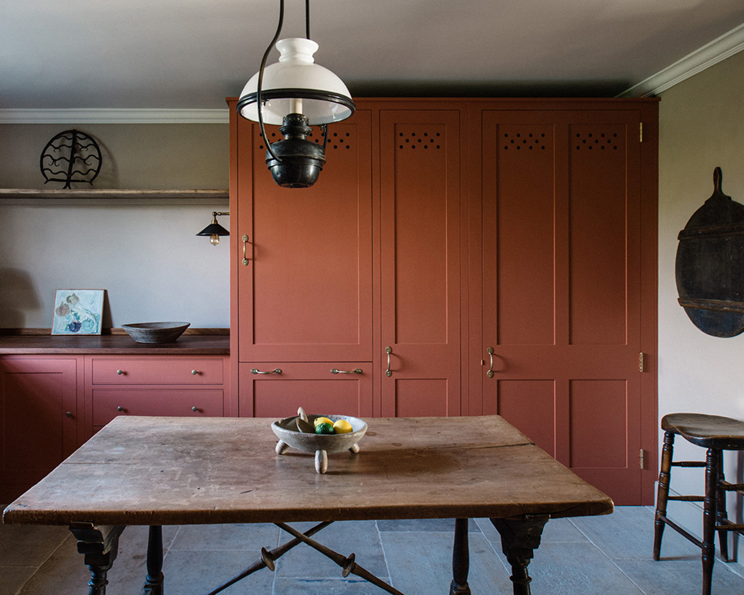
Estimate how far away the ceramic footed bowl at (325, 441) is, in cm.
169.2
